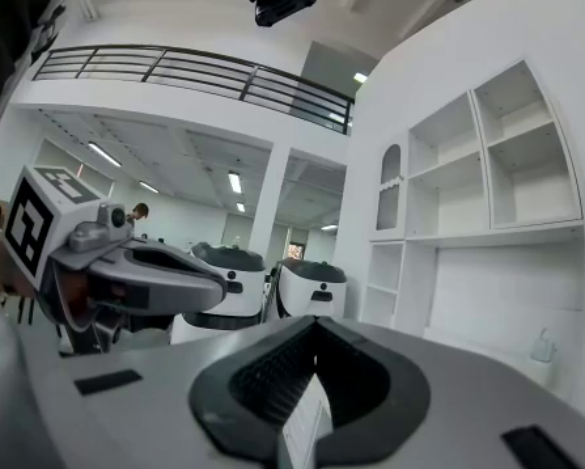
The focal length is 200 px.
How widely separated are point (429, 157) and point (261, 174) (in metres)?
3.279

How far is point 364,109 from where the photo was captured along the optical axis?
7.105 ft

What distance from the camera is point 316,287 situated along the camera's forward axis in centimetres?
139.9

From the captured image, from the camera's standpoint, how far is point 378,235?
1.034 metres

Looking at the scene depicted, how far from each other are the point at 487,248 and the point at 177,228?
7.406m

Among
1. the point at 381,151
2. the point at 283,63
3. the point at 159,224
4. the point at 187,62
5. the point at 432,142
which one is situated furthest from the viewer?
the point at 159,224

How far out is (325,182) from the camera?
11.784 feet

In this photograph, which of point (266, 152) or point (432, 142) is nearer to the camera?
point (432, 142)

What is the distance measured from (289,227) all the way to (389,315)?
5.124m

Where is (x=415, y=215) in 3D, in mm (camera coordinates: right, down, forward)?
(609, -91, 864)

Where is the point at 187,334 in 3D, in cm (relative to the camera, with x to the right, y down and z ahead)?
(-63.7, 59.9, 108.0)

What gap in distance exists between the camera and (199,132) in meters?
2.722

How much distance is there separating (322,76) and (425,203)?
3.865 meters

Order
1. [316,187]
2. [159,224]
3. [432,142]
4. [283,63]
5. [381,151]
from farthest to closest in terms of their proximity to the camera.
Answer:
[159,224], [316,187], [283,63], [381,151], [432,142]

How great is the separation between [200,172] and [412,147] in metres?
4.296

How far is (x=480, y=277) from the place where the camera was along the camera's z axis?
2.063 feet

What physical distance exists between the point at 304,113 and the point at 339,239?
6.362ft

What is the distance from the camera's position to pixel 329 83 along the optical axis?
336.0 cm

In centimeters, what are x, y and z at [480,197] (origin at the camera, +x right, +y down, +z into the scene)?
(86.5, -16.6, 66.3)

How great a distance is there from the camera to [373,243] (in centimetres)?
108.7

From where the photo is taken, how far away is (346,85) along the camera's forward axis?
3.323 metres

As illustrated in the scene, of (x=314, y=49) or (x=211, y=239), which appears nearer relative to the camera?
(x=314, y=49)

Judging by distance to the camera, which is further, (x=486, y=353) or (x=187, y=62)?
(x=187, y=62)
